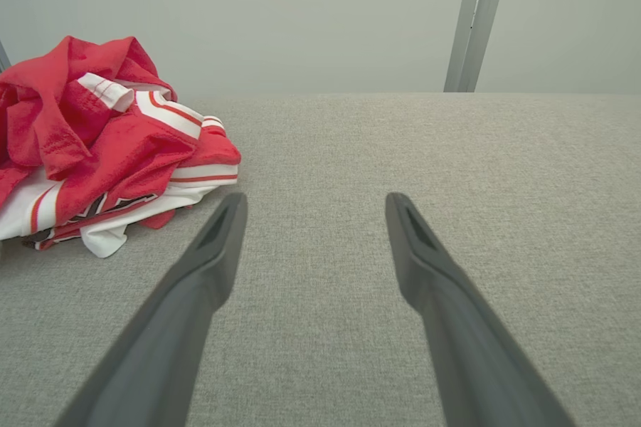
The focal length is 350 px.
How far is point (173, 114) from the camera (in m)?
0.247
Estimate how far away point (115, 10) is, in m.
0.683
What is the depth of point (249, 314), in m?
0.205
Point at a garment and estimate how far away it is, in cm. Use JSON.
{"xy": [78, 146], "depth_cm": 22.1}
